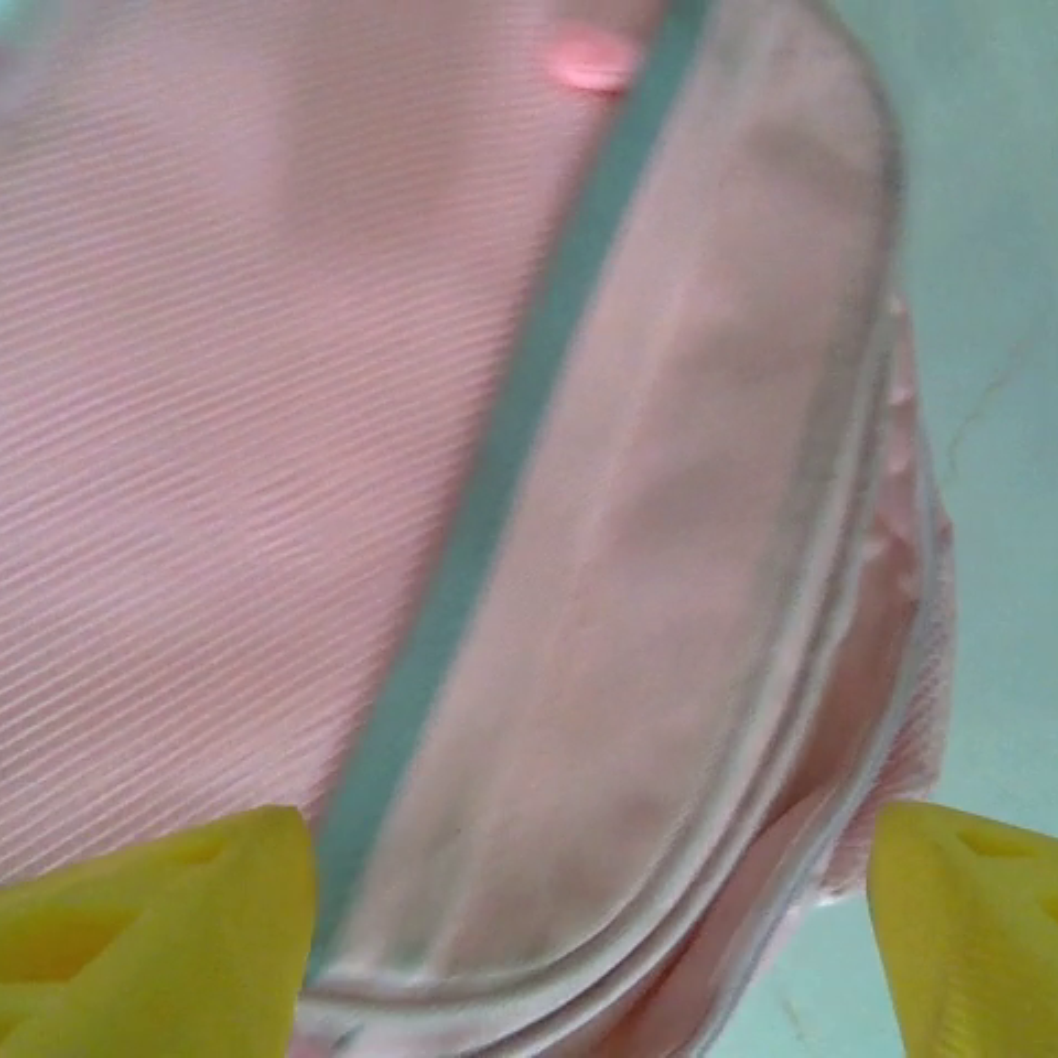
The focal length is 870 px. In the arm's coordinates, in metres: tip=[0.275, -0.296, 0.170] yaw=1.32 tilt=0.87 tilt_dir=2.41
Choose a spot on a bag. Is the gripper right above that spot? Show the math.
Bag: pixel (395, 441)
Spot straight below the gripper: (449, 833)
Offset right in the picture ≈ -0.012 m
Offset up in the picture ≈ 0.061 m
Picture right, in the arm's axes = (cos(yaw), sin(yaw)) = (cos(1.32), sin(1.32)) = (0.248, 0.969)
Picture up, in the arm's axes = (-sin(yaw), cos(yaw)) = (-0.969, 0.248)
Move = offset right × picture right + offset up × picture up = -0.012 × (0.248, 0.969) + 0.061 × (-0.969, 0.248) = (-0.062, 0.003) m
Goal = tip + move = (0.275, -0.296) + (-0.062, 0.003) = (0.213, -0.293) m
Distance to move = √((-0.062)² + 0.003²) = 0.062 m
Lined up (within 0.02 m)? 0.062 ≥ 0.02, so no
